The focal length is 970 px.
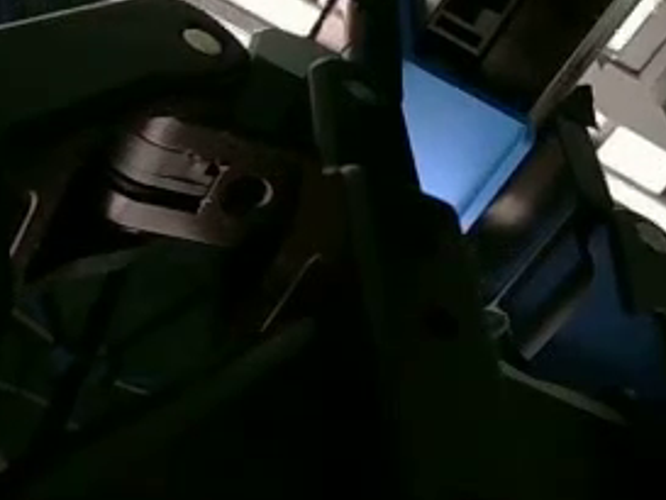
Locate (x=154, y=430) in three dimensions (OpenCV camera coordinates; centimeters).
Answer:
(-1.3, 1.3, 7.3)

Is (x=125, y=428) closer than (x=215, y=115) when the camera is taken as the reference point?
Yes

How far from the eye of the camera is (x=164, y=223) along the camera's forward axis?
0.350 feet

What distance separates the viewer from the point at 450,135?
0.427 feet

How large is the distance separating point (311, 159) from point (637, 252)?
4.2cm

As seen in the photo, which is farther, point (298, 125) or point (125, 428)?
point (298, 125)

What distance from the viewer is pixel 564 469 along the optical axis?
0.086 m

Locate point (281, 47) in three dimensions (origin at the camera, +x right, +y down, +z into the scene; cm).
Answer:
(-0.6, -2.6, 12.1)

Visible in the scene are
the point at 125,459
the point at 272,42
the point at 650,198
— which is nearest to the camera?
the point at 125,459

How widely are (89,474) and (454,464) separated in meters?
0.026

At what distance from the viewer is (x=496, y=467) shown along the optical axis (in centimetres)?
7.3

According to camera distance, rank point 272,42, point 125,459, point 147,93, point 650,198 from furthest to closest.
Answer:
point 650,198 → point 272,42 → point 147,93 → point 125,459

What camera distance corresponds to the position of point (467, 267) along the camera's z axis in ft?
0.303

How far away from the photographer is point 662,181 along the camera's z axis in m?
0.362

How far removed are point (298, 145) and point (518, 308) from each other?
0.127 ft

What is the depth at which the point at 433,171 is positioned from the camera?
0.134 m

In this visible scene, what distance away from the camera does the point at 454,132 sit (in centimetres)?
13.0

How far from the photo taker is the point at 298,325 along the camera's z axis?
0.289 ft

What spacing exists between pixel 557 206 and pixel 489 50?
0.076 feet

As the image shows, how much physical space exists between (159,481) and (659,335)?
57mm

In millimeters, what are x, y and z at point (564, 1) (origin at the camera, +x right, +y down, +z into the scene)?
(31, -33, 124)

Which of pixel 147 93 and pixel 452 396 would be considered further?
pixel 147 93
